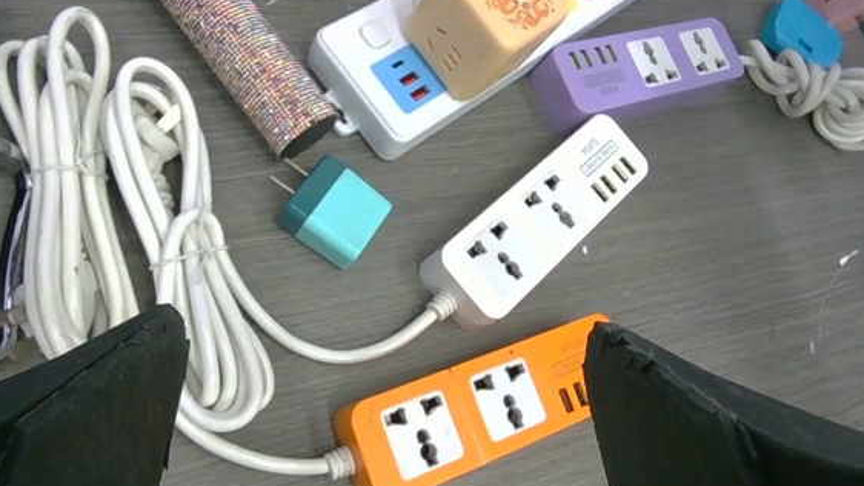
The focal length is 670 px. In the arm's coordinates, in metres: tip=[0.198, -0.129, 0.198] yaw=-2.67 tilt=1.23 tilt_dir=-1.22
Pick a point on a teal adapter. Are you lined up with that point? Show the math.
Teal adapter: at (334, 213)
Where the gripper would land if it went straight down: (260, 414)
Error right in the picture ≈ 0.026 m
Error up in the picture ≈ 0.097 m
Picture right, in the arm's axes = (cos(yaw), sin(yaw)) = (cos(-2.67), sin(-2.67)) = (-0.891, -0.454)
Picture up, in the arm's axes = (-sin(yaw), cos(yaw)) = (0.454, -0.891)
Move = error right * picture right + error up * picture up = 0.026 * (-0.891, -0.454) + 0.097 * (0.454, -0.891) = (0.021, -0.098) m
Goal = tip + move = (0.198, -0.129) + (0.021, -0.098) = (0.219, -0.227) m
Distance to move = sqrt(0.021^2 + (-0.098)^2) = 0.100 m
Lined up (within 0.02 m)? 0.100 >= 0.02, so no
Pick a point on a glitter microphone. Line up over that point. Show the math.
Glitter microphone: at (275, 89)
Where the gripper would land if it went straight down: (260, 414)
Error right in the picture ≈ -0.009 m, ignoring height (the point only appears right of the landing spot because of the viewpoint)
Error up in the picture ≈ 0.154 m
Picture right, in the arm's axes = (cos(yaw), sin(yaw)) = (cos(-2.67), sin(-2.67)) = (-0.891, -0.454)
Picture up, in the arm's axes = (-sin(yaw), cos(yaw)) = (0.454, -0.891)
Move = error right * picture right + error up * picture up = -0.009 * (-0.891, -0.454) + 0.154 * (0.454, -0.891) = (0.078, -0.133) m
Goal = tip + move = (0.198, -0.129) + (0.078, -0.133) = (0.276, -0.262) m
Distance to move = sqrt(0.078^2 + (-0.133)^2) = 0.154 m
Lined up already (within 0.02 m)? 0.154 >= 0.02, so no
